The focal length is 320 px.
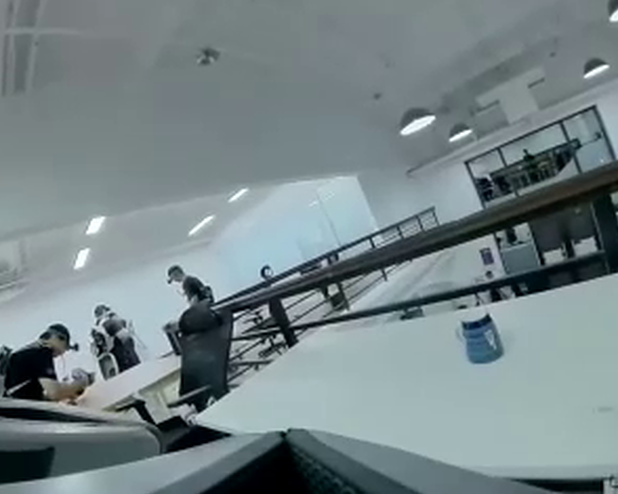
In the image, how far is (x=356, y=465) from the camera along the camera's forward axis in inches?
2.96

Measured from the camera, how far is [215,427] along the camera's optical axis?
784mm

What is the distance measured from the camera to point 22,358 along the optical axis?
1480 mm

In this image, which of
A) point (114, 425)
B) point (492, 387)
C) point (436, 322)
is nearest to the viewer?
point (114, 425)

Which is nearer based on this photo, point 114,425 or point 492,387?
point 114,425

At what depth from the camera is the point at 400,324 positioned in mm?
1027

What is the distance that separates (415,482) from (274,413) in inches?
31.11

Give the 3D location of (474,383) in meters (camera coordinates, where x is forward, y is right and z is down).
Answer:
(0.533, 0.317, 0.253)

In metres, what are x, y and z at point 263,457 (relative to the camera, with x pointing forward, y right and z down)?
(0.086, -0.014, 0.066)

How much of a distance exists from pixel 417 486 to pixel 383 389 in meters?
0.666

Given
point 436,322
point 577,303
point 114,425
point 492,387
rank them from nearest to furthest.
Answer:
point 114,425
point 492,387
point 577,303
point 436,322

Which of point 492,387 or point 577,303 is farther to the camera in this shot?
point 577,303

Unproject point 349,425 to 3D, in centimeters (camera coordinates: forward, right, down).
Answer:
(57.0, 8.5, 35.4)

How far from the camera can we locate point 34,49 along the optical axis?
182.1 cm

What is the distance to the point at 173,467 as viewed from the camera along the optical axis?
71 mm

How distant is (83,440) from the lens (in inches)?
3.95

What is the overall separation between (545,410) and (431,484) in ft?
1.590

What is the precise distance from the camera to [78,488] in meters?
0.052

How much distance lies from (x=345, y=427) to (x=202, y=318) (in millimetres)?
1454

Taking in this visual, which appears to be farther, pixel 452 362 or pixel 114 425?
pixel 452 362

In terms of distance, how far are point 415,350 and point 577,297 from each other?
429 mm

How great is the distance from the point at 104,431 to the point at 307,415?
2.135 feet

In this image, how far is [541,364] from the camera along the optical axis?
18.95 inches
